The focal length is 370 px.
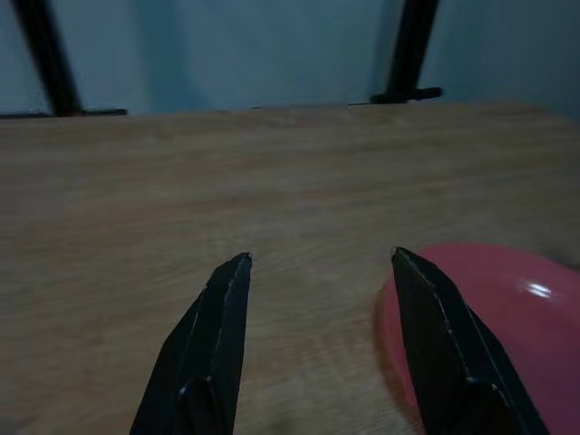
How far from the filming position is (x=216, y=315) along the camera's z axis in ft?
0.254

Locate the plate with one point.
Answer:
(507,317)

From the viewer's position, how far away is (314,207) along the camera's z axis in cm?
37.6

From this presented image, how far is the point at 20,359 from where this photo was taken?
225 millimetres

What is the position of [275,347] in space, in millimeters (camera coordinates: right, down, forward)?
(-10, 86, 246)

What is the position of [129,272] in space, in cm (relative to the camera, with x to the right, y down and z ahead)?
(-12.6, 4.2, 28.7)

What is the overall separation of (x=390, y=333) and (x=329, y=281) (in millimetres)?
65

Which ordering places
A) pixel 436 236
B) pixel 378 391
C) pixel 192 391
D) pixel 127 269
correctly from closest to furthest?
1. pixel 192 391
2. pixel 378 391
3. pixel 127 269
4. pixel 436 236

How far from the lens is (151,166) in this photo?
16.14 inches

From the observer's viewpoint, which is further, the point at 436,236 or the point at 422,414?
the point at 436,236

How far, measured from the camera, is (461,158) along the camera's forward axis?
19.34 inches

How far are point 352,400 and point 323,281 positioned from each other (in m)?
0.096

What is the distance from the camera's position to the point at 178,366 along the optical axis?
2.64 inches

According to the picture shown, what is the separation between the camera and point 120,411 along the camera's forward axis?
8.10 inches

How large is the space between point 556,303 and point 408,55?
0.774 meters

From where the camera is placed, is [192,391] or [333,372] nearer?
[192,391]

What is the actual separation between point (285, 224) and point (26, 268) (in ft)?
0.691

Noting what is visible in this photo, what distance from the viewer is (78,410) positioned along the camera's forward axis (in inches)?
8.06
